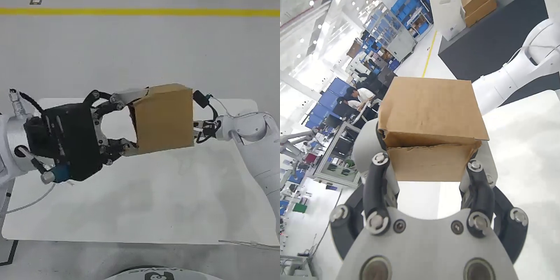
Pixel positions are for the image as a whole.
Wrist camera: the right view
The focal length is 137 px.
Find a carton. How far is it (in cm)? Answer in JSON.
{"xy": [430, 108], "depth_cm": 11.6}
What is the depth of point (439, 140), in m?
0.10
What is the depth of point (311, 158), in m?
2.61
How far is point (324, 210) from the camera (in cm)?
367.3
